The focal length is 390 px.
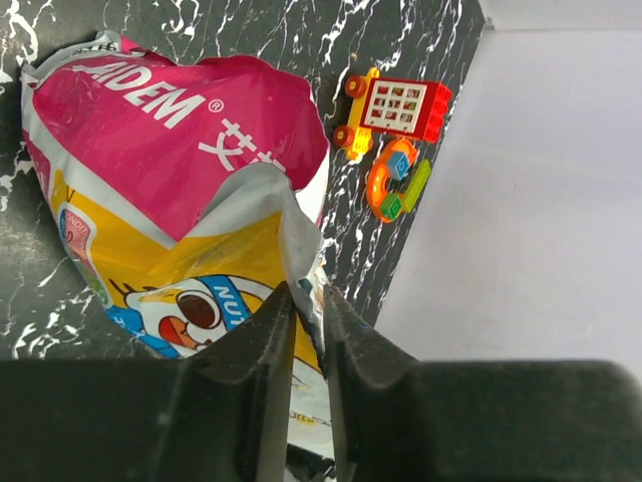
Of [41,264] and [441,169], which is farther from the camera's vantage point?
[441,169]

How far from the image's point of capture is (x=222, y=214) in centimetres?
15.0

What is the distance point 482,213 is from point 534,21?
14.41 inches

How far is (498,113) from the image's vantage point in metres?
0.751

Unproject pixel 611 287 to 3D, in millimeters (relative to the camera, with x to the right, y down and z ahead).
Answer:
(464, 68, 605)

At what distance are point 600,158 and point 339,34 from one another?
48.8 centimetres

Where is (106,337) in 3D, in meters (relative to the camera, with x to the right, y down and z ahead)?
(-0.199, 0.090, 0.375)

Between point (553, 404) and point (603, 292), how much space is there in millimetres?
727

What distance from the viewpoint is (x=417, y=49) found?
61.0cm

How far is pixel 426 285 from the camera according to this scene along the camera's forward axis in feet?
2.547

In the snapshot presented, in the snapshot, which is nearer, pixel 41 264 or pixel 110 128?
pixel 110 128

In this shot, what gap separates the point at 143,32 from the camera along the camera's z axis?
1.028 feet

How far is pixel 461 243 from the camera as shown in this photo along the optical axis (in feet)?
2.453

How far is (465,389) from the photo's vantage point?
32 millimetres

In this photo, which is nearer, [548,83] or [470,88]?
[548,83]

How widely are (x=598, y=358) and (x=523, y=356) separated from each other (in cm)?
10.6

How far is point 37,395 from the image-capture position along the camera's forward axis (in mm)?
32
